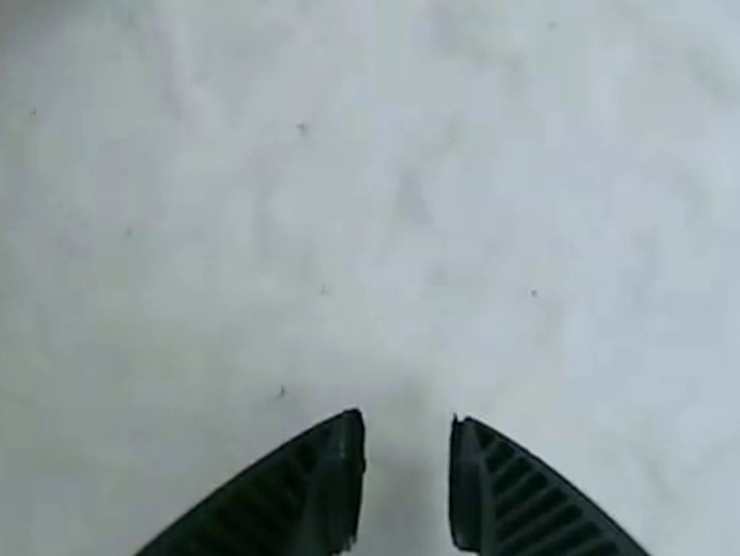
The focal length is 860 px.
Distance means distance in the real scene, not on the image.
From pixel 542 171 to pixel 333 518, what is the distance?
86 mm

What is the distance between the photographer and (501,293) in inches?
6.77

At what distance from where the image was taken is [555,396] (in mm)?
170

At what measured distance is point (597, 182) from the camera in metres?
0.173

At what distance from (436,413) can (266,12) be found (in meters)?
0.088

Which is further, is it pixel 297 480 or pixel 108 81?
pixel 108 81

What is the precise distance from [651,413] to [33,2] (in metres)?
0.148

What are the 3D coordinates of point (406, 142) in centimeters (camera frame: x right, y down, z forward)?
(0.7, -2.7, 17.5)

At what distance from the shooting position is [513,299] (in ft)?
0.564

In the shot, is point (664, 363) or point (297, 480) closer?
point (297, 480)

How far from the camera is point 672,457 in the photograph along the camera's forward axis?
168 millimetres

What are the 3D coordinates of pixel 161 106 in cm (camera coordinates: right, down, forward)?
(-4.1, -3.4, 17.7)

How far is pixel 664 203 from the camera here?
172mm

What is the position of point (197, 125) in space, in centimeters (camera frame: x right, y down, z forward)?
(-3.4, -3.0, 17.7)

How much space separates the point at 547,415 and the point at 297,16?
95 mm

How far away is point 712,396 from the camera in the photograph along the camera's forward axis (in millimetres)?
169

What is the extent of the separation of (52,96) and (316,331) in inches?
2.76

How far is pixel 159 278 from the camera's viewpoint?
17.5 centimetres

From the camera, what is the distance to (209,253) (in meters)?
0.175

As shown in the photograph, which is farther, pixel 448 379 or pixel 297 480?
pixel 448 379

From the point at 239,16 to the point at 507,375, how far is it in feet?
0.295
